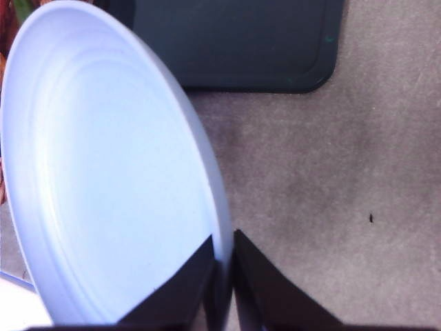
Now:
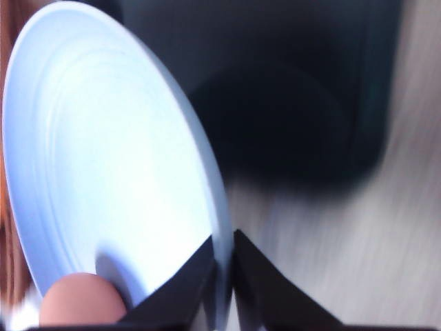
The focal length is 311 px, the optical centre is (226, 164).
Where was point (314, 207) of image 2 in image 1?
[290, 106]
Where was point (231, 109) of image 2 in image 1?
[240, 44]
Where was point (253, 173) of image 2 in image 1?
[251, 85]
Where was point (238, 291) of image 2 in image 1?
on the gripper
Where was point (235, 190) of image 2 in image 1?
[232, 102]
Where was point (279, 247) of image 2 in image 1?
[262, 137]
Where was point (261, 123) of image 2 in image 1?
[261, 52]
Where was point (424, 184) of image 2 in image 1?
[357, 82]
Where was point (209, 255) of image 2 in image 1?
on the gripper
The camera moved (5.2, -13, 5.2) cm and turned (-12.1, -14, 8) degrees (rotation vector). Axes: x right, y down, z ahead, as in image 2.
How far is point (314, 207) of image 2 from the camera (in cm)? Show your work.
Match in image 1: (290, 106)
Lens distortion: small
Corrected for the turn = (290, 106) rotated by (12.1, 14, -8) degrees = (368, 10)
Parallax in y = 10 - 207 = -197 px
Pixels from centre = 10 - 164 = -154 px
Depth = (focal length × move down - pixels from centre × move ahead) / parallax = (311 × (-13) - (-154) × 5.2) / (-197) = (-4043 - (-800.8)) / (-197) = -3242.2 / (-197) = 16.5 cm
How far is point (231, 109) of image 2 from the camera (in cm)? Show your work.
Match in image 1: (240, 44)
Lens distortion: small
Corrected for the turn = (240, 44) rotated by (12.1, 14, -8) degrees = (300, -53)
Parallax in y = -53 - 109 = -162 px
Pixels from centre = -53 - 164 = -217 px
Depth = (focal length × move down - pixels from centre × move ahead) / parallax = (311 × (-13) - (-217) × 5.2) / (-162) = (-4043 - (-1128.4)) / (-162) = -2914.6 / (-162) = 18.0 cm
